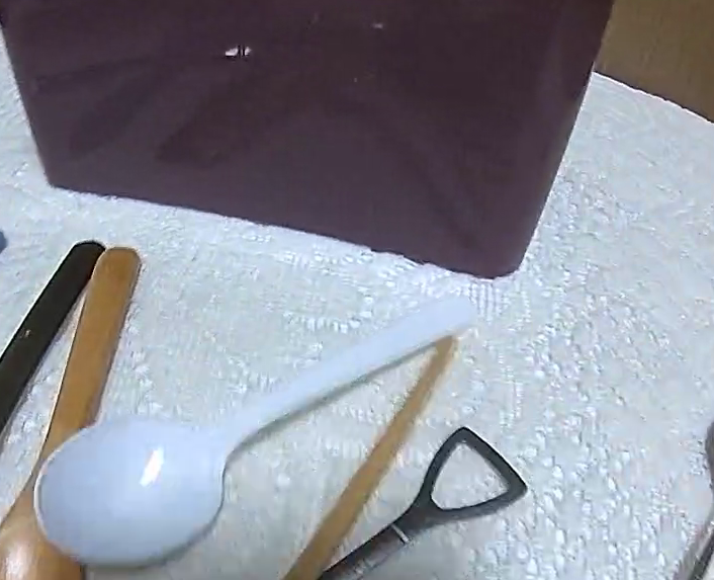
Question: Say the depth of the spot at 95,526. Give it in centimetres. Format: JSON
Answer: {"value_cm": 11.7}

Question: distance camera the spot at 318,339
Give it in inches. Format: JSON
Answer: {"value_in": 6.7}

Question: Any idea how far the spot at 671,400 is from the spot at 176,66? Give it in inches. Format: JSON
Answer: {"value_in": 6.9}

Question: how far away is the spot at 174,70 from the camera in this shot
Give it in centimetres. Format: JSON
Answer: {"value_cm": 17.2}

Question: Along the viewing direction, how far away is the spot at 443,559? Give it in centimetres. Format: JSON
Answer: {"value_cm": 12.9}

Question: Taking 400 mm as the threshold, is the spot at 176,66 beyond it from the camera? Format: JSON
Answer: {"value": false}

